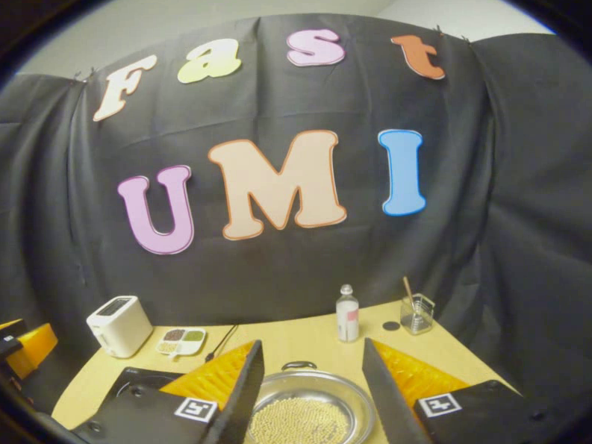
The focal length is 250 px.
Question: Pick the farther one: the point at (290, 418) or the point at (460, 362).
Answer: The point at (460, 362)

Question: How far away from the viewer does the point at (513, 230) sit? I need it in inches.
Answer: 25.4 inches

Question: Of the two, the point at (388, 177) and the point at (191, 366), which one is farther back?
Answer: The point at (388, 177)

